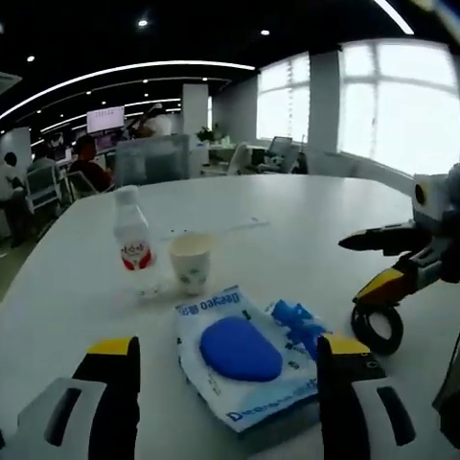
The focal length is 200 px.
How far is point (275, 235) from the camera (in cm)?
46.0
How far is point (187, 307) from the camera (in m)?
0.287
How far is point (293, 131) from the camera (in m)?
3.086
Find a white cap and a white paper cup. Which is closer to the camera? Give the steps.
White cap: at (126, 195), depth ≈ 24.2 cm
White paper cup: at (188, 249), depth ≈ 31.1 cm
Depths: 24.2 < 31.1
Closer: white cap
